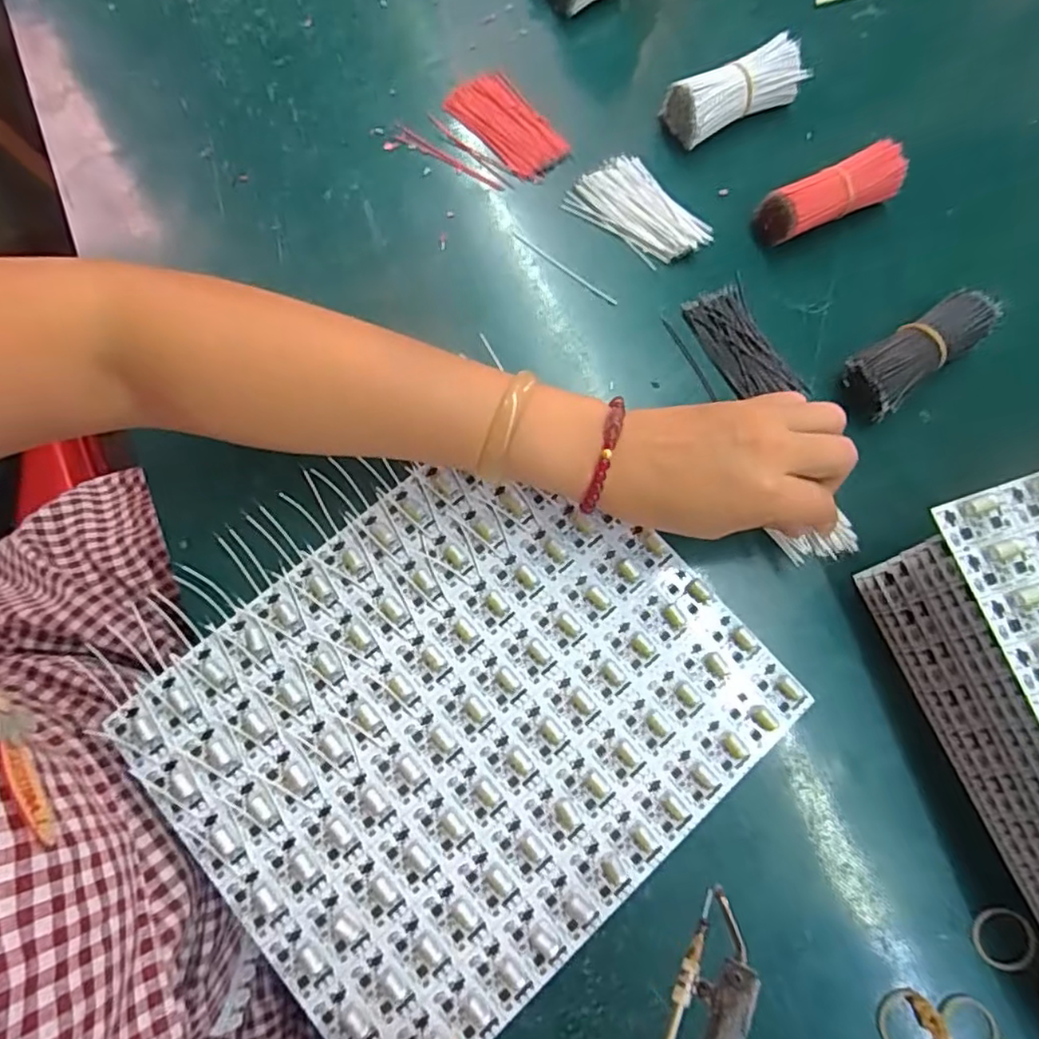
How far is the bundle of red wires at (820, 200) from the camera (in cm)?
40.2
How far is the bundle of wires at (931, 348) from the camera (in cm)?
37.6
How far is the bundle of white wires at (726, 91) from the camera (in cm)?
41.8
